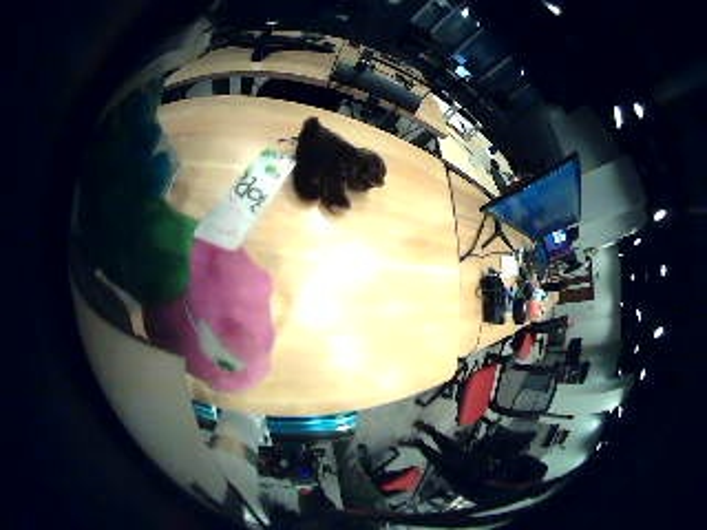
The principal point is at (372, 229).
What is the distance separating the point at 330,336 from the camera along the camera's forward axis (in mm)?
284

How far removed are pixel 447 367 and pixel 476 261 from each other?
0.414 metres

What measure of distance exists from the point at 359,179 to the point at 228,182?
271mm

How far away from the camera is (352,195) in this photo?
14.71 inches

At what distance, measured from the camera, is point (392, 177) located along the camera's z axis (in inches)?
17.29

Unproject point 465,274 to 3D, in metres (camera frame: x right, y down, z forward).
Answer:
(0.357, 0.125, 0.547)

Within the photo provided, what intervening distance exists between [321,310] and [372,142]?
0.455 metres

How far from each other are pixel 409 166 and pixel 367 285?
379mm

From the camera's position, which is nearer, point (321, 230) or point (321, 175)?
point (321, 175)

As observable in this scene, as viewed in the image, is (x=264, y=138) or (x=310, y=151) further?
(x=264, y=138)

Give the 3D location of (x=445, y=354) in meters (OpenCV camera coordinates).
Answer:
(0.218, 0.318, 0.380)

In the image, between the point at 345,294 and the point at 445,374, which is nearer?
the point at 345,294

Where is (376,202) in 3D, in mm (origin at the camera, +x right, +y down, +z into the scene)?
(23, -93, 397)

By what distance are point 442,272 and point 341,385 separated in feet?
1.228

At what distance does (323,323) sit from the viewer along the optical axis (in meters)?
0.286

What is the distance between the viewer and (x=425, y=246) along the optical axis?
1.416ft

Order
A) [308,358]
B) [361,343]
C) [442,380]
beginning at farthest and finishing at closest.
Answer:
[442,380] > [361,343] > [308,358]

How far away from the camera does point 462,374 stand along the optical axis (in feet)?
3.474

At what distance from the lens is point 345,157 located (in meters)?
0.287

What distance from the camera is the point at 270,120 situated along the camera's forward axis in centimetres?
32.8

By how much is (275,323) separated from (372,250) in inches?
9.45

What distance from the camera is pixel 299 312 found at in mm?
274

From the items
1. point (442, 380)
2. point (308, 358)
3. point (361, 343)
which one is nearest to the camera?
point (308, 358)
